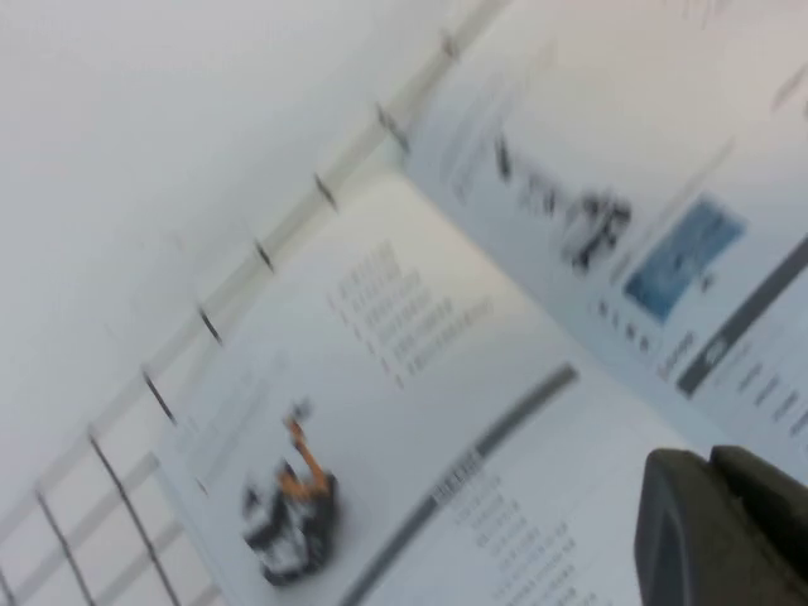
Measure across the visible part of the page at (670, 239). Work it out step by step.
Real span ≈ 14.8 cm
Edges: (474, 239), (799, 239)
Span in pixels = 799 - 474 = 325 px
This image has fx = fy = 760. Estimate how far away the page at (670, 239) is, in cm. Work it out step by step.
Depth = focal length · real span / span in pixels = 760 · 14.8 / 325 = 34.6 cm
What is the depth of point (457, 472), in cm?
34.4
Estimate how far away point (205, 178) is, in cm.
37.9
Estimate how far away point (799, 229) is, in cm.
31.8
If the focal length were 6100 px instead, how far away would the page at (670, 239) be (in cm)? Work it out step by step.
Depth = focal length · real span / span in pixels = 6100 · 14.8 / 325 = 277.8 cm
